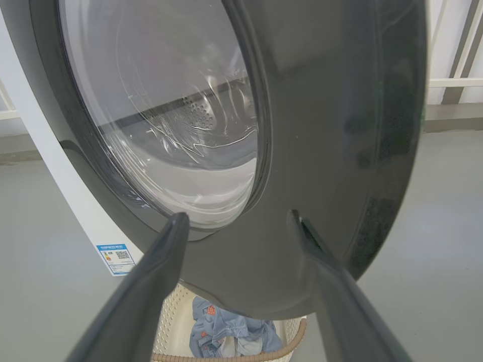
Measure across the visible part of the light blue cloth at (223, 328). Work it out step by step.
Physical size ≈ 15.0 cm
Edge pixels: (192, 326), (276, 333)
Size in the image = sqrt((276 - 192)^2 + (333 - 326)^2) = 84 px
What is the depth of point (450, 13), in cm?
109.2
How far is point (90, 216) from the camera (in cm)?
48.9
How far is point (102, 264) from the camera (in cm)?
65.2
